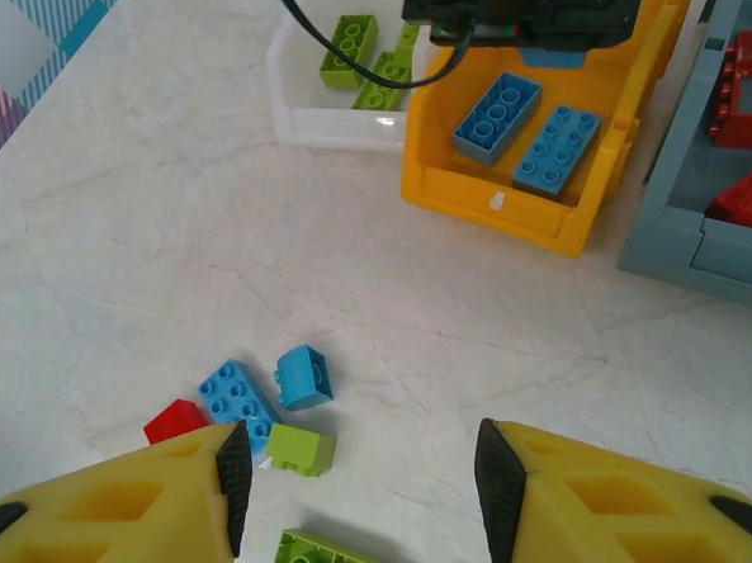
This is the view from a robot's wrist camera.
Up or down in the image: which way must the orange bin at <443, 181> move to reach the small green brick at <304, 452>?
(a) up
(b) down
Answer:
b
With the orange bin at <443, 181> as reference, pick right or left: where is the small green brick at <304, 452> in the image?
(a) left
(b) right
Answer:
a
